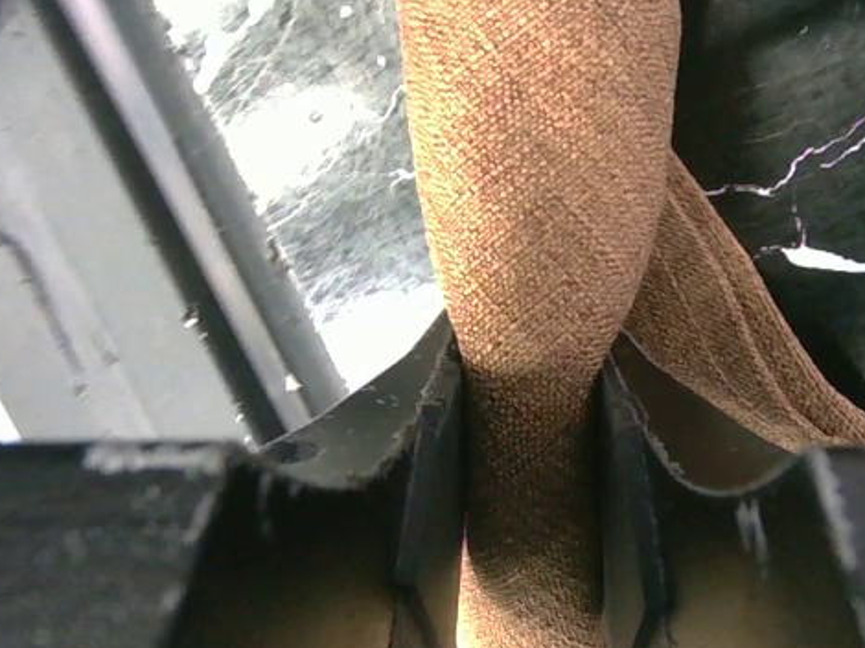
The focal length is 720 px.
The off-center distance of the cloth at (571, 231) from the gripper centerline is 0.006 m right.
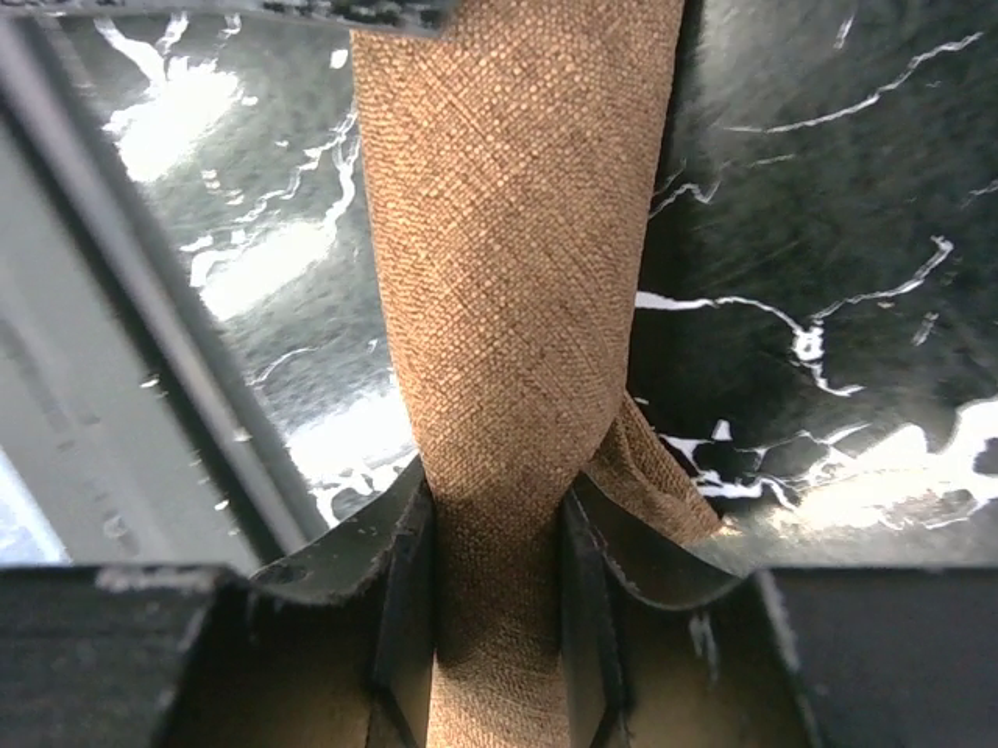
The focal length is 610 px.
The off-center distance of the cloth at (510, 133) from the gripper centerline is 0.003 m right.
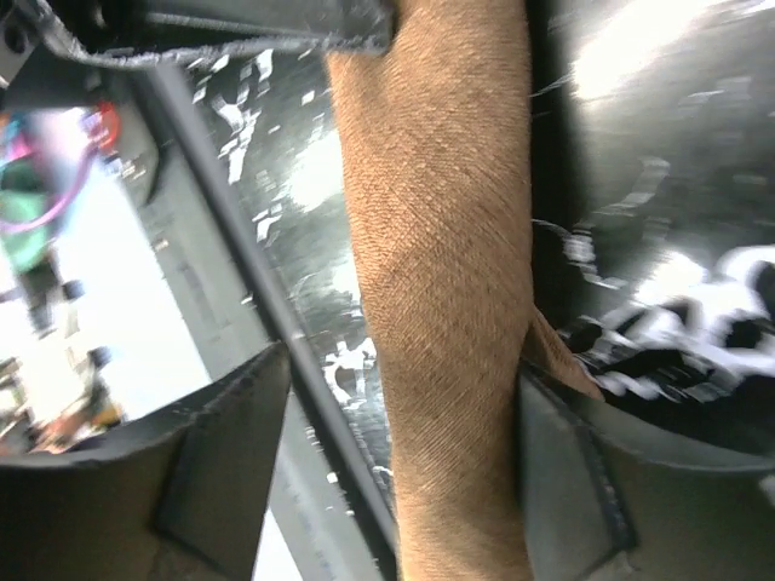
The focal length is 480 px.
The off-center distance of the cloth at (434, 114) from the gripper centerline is 0.012 m right.
